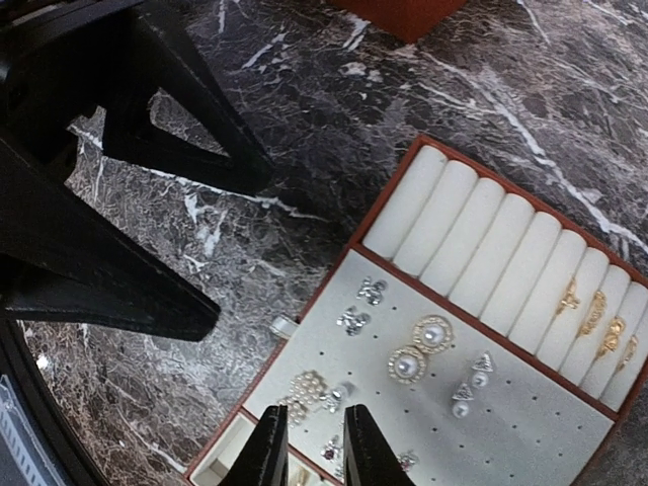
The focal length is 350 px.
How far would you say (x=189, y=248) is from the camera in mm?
198

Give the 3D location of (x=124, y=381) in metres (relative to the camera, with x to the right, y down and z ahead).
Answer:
(-0.125, 0.090, 0.192)

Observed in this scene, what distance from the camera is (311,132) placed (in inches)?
7.56

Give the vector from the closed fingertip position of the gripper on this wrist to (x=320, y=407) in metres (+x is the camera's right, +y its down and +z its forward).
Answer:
(0.002, 0.017, 0.042)

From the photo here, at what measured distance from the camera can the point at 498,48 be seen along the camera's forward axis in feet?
0.56

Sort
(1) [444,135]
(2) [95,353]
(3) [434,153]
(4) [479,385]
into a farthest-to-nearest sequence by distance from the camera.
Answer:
(2) [95,353], (1) [444,135], (3) [434,153], (4) [479,385]

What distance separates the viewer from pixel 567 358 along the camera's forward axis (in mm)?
114

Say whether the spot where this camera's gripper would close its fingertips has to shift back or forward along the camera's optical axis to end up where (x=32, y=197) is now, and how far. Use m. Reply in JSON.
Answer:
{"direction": "back", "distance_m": 0.043}

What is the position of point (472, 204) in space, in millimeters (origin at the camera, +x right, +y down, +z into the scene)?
(68, -17, 139)

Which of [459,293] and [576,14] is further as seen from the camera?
[576,14]

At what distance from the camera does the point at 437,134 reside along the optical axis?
0.17m

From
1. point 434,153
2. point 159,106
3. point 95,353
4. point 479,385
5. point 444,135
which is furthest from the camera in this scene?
point 159,106

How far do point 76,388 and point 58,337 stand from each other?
0.04 meters

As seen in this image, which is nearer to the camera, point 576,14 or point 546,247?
point 546,247

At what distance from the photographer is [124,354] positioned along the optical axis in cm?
19.6

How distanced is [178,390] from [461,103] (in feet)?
0.75

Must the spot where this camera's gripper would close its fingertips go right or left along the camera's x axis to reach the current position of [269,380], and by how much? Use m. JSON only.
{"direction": "left", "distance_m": 0.020}

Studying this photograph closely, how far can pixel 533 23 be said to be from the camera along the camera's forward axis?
168 millimetres

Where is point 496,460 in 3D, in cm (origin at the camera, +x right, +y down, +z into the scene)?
(7.6, 9.0, 11.1)

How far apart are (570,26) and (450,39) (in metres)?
0.10

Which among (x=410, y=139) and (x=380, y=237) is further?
(x=410, y=139)

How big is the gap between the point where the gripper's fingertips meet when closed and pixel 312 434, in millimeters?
51

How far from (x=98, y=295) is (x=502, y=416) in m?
0.15

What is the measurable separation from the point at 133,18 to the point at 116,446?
0.808ft

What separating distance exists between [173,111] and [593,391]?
0.986 feet

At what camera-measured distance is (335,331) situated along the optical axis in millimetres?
141

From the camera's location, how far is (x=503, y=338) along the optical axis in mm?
123
